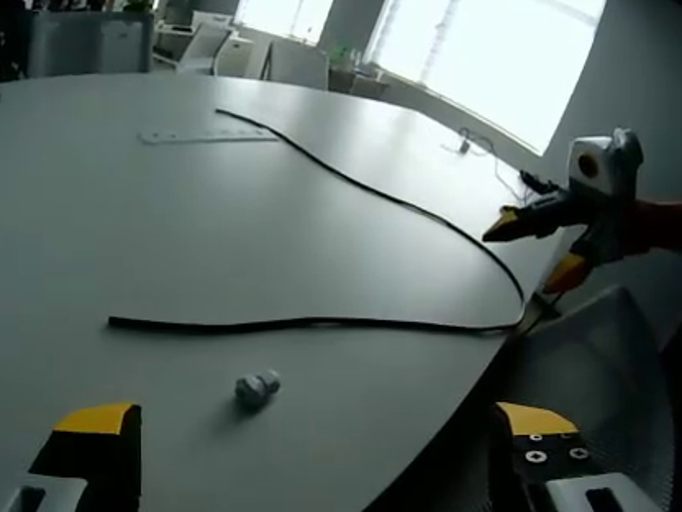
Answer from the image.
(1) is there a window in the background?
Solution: yes, a bright one
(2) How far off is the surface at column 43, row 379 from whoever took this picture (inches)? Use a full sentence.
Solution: Relative to the camera, the surface at column 43, row 379 sits at a depth of 6.6 inches.
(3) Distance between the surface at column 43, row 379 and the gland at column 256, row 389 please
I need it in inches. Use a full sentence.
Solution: The vector from the surface at column 43, row 379 to the gland at column 256, row 389 has a length of 6.4 inches.
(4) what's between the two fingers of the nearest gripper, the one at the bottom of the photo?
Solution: nothing, it's open and empty
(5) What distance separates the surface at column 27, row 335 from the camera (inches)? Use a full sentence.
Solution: In camera coordinates, the surface at column 27, row 335 has a depth of 7.2 inches.
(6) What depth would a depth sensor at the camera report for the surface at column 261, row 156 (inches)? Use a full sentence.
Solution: The distance from the camera to the surface at column 261, row 156 is 23.6 inches.
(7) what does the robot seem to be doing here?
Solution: it looks like it's working with a long black cable and a small grey fitting on a table, maybe to put them together.
